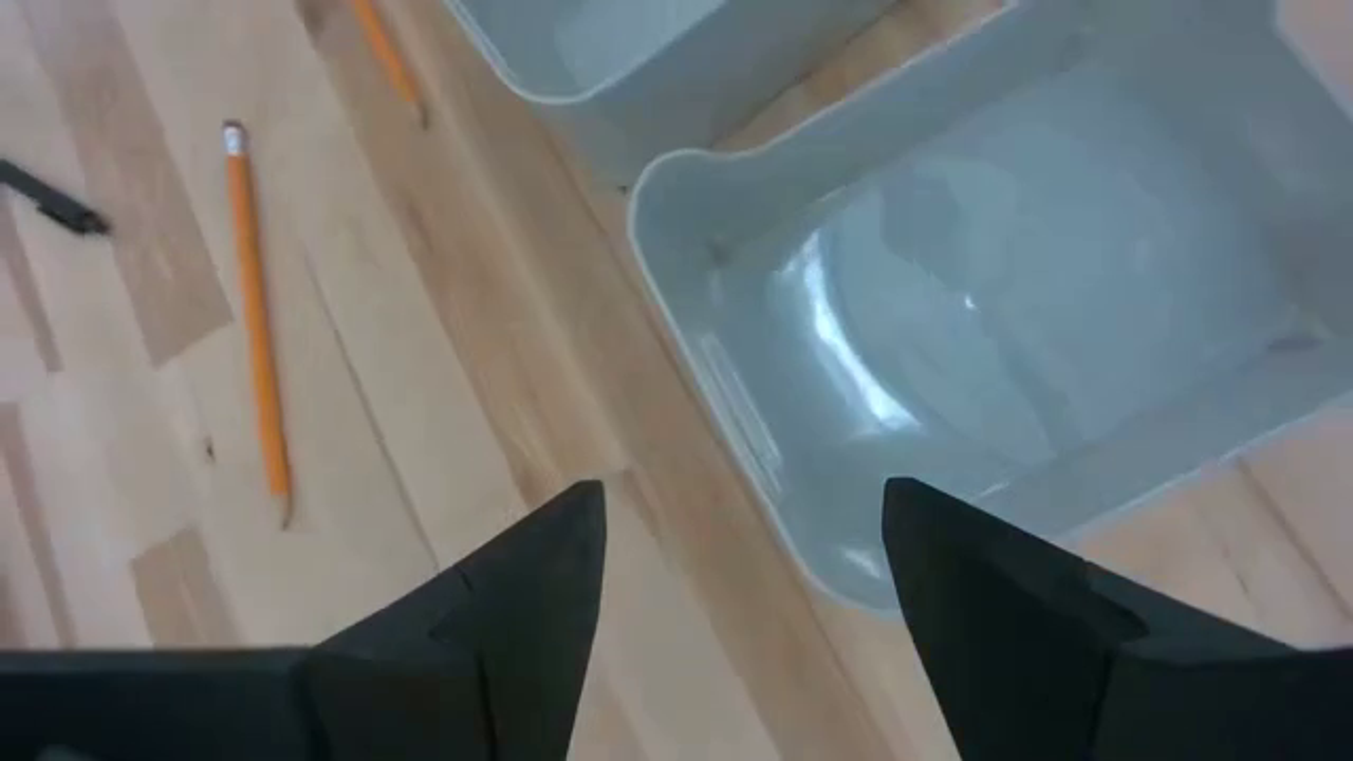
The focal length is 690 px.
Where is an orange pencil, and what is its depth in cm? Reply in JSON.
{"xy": [237, 149], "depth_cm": 31.4}
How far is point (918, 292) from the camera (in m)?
0.250
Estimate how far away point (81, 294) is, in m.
0.325
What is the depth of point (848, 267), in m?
0.255
